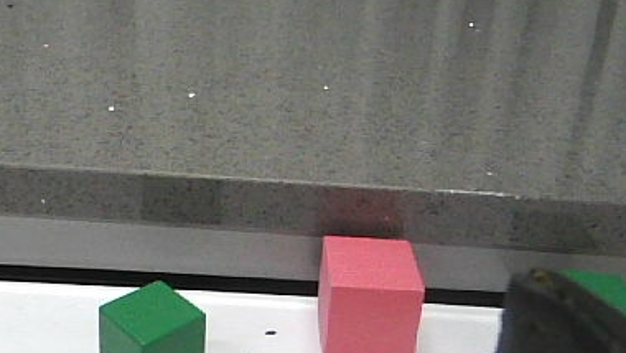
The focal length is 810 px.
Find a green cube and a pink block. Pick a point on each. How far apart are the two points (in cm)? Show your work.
Green cube: at (152, 332), depth ≈ 47.5 cm
Pink block: at (373, 291), depth ≈ 50.9 cm
Difference in the image plane ≈ 13.6 cm
Depth difference = 50.9 − 47.5 = 3.4 cm
Distance = √(difference in the image plane² + depth difference²) = √(13.6² + 3.4²) = 14.0 cm
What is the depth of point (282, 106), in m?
0.688
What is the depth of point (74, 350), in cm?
53.1
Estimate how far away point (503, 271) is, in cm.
59.0
